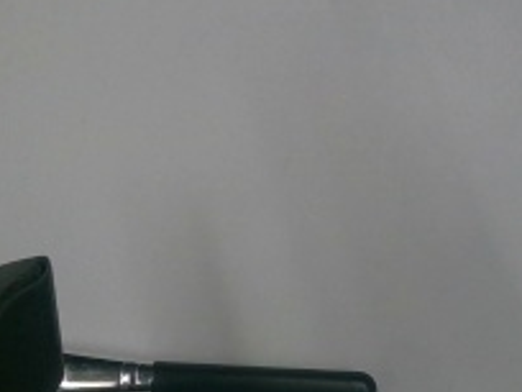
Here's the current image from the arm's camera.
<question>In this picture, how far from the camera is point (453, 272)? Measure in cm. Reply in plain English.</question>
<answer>Point (453, 272) has a depth from the camera of 21.0 centimetres.</answer>
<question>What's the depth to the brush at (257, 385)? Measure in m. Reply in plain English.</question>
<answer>Measured from the camera, the brush at (257, 385) is 0.178 metres away.</answer>
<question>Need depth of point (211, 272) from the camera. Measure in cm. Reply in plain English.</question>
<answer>Point (211, 272) sits 20.1 centimetres from the camera.</answer>
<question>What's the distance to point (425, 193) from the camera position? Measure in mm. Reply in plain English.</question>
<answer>The distance from the camera to point (425, 193) is 220 millimetres.</answer>
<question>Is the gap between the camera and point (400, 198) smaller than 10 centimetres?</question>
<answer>No.</answer>
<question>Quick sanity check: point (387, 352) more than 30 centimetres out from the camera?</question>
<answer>No.</answer>
